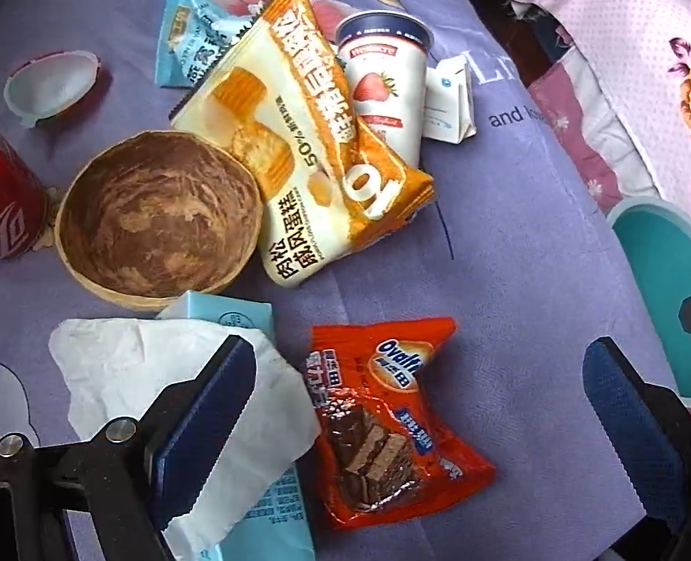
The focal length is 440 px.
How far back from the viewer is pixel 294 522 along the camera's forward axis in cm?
14.1

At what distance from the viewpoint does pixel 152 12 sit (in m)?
0.276

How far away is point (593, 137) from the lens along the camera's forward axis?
60.6 cm

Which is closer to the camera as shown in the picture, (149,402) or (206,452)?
(206,452)

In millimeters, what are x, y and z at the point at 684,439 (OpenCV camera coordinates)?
(62, 34, 61)

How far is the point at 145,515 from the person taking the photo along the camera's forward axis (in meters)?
0.059

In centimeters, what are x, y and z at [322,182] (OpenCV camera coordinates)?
(-1.1, -4.3, 18.8)

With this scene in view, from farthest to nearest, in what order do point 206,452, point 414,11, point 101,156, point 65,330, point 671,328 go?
1. point 671,328
2. point 414,11
3. point 101,156
4. point 65,330
5. point 206,452

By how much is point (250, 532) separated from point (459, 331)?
148mm

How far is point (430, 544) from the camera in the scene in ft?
0.593

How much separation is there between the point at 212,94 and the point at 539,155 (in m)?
0.232

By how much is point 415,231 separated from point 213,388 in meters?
0.175

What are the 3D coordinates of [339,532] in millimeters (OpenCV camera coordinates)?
(-7, 116, 177)

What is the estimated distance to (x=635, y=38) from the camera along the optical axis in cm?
47.3

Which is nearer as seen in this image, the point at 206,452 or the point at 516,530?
the point at 206,452

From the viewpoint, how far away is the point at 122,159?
0.205 metres

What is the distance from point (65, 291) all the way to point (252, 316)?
11.4 cm

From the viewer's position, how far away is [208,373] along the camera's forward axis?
0.324 feet

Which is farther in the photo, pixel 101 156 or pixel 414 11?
pixel 414 11

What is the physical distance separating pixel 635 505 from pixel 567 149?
628 millimetres

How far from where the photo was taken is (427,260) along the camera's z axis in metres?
0.241

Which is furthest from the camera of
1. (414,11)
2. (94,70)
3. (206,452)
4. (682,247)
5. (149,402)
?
(682,247)

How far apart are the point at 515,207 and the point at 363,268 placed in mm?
118
